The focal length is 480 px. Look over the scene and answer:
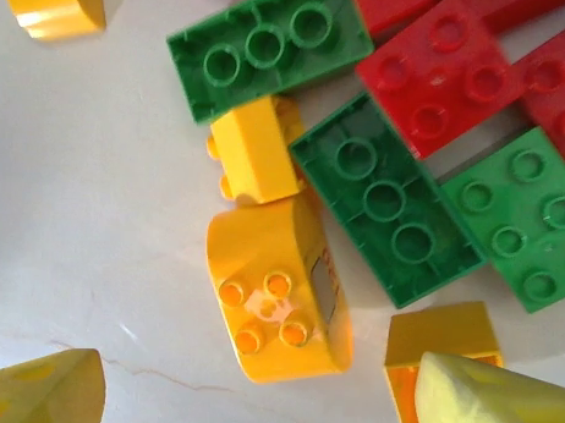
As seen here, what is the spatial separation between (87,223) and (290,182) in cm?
10.9

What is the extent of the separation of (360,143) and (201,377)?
12.4cm

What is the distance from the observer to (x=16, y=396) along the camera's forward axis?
7.0 cm

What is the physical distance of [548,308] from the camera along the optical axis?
0.17 meters

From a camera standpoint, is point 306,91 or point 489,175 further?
point 306,91

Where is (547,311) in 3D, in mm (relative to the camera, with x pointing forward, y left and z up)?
(167, -89, -33)

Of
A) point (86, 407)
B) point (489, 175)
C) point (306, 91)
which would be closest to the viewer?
point (86, 407)

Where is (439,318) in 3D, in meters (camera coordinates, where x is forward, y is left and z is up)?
(0.163, -0.052, -0.036)

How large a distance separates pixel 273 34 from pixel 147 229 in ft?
0.32

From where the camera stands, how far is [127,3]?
18.6 cm

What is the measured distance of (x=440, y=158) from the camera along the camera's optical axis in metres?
0.17

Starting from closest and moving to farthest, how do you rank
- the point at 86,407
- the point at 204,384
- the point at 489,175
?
the point at 86,407 < the point at 489,175 < the point at 204,384

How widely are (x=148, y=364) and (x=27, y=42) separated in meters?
0.15

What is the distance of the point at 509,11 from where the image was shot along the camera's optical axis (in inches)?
5.42

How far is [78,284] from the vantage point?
0.22m

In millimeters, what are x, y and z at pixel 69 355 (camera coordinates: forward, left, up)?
(84, 38, -26)

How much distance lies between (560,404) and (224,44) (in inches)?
5.24

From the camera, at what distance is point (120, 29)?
189 millimetres

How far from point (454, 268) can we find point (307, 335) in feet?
0.16

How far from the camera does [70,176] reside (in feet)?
0.69

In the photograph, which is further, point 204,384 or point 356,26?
point 204,384

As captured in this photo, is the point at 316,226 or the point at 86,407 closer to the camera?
the point at 86,407

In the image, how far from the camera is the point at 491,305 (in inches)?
6.72
